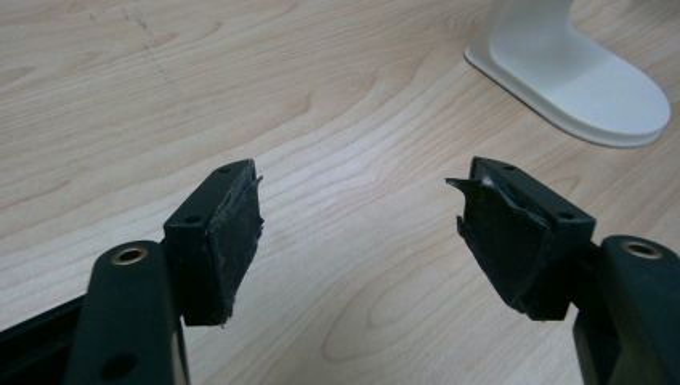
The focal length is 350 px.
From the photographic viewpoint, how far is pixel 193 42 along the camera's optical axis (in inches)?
9.13

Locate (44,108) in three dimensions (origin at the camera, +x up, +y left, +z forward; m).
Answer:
(0.045, 0.159, 0.185)

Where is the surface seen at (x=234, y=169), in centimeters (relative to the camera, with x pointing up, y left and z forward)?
(0.7, 2.9, 9.7)

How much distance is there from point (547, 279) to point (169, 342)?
7.5 cm

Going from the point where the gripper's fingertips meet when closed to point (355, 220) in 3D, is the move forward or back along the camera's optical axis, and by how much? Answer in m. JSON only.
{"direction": "forward", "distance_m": 0.062}

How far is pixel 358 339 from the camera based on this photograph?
13.8cm

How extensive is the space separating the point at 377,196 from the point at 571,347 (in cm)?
10.7

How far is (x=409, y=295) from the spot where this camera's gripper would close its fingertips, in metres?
0.071

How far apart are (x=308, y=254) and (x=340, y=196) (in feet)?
0.117

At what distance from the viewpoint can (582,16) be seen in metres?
0.325

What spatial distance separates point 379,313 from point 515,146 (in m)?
0.138

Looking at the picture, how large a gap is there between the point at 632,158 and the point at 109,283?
0.280 metres

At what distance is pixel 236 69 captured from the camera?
222 millimetres

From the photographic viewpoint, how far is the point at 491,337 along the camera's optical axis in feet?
0.475

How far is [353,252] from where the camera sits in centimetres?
16.0

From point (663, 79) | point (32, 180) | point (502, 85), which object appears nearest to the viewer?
point (32, 180)

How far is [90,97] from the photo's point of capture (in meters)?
0.194

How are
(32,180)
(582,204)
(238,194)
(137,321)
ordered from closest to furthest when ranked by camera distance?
(137,321), (238,194), (32,180), (582,204)

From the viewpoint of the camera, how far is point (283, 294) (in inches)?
5.71

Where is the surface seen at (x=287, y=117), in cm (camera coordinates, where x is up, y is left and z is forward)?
(4.4, 3.1, 20.3)

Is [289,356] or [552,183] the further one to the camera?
[552,183]

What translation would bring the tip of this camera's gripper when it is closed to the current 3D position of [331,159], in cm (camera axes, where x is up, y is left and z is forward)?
(1.3, 1.0, 8.2)

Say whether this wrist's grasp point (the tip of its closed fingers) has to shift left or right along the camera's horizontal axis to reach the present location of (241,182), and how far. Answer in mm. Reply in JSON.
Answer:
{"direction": "left", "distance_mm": 31}

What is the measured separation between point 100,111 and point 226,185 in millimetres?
150

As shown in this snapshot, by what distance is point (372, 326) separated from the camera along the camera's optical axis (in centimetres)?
14.2

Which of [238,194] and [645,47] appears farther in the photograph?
[645,47]

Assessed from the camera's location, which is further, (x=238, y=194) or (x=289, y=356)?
(x=289, y=356)
